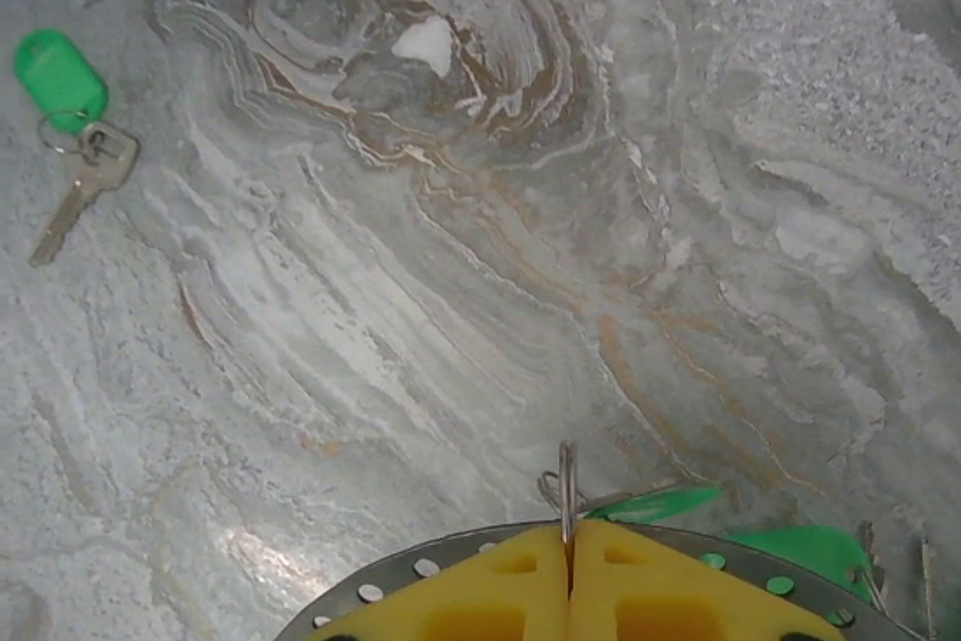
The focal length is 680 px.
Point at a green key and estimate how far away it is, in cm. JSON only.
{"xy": [53, 70], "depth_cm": 23.8}
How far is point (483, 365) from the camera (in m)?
0.191
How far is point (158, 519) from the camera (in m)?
0.200
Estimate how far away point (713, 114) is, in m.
0.194
